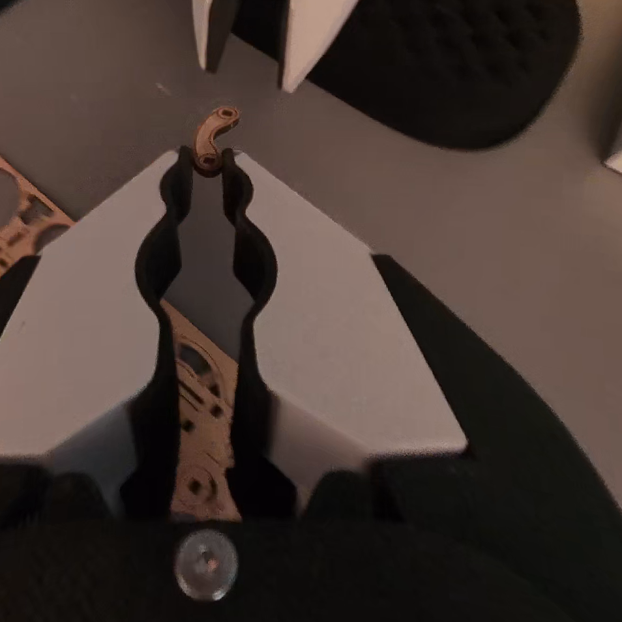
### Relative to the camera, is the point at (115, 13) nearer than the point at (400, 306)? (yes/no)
no

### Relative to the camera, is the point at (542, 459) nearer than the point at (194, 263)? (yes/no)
yes

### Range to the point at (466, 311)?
approximately 21.2 centimeters

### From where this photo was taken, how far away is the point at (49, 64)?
approximately 19.7 centimeters

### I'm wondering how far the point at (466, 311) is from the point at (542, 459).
approximately 14.1 centimeters

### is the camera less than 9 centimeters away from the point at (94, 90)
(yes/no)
no

